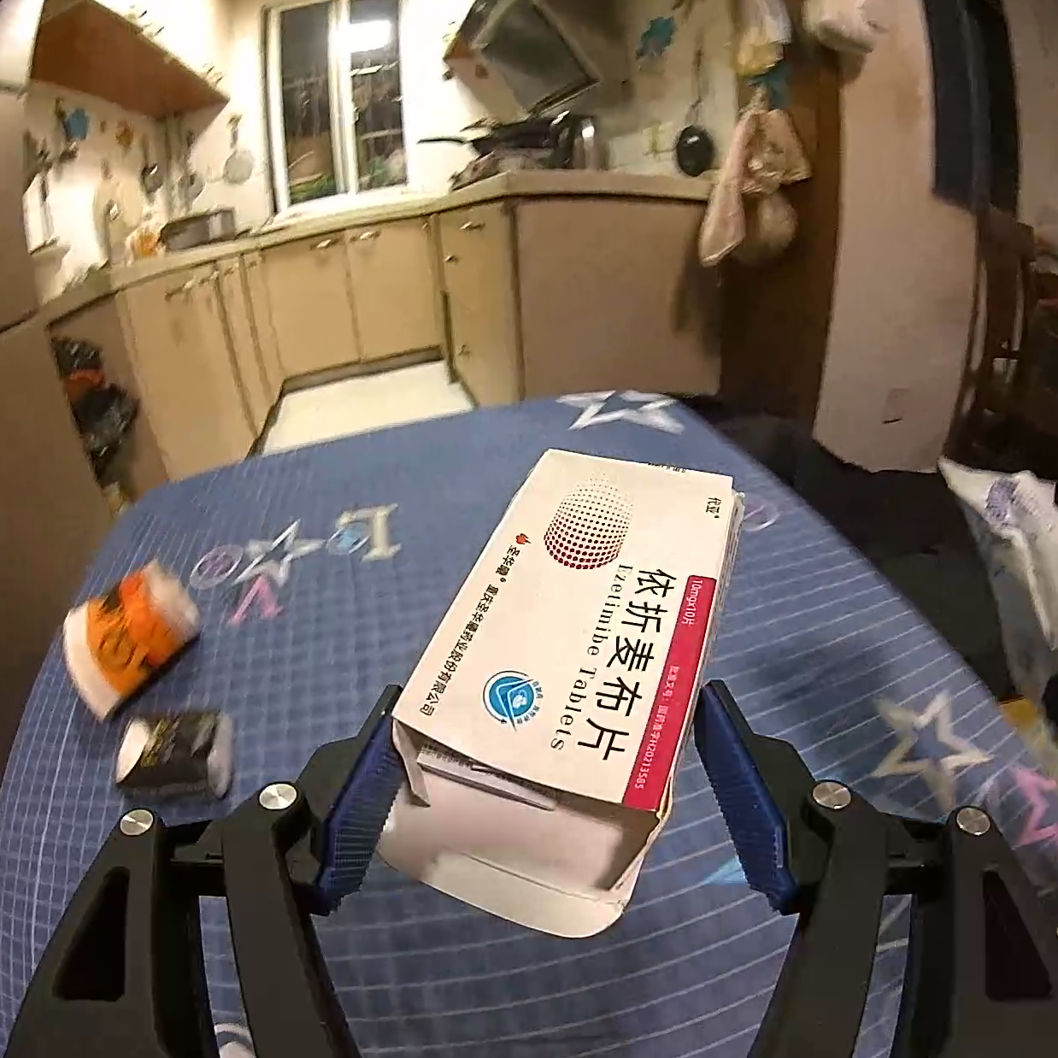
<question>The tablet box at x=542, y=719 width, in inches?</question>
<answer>2.4 inches</answer>
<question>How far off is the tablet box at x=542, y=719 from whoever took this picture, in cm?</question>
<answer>10.7 centimetres</answer>
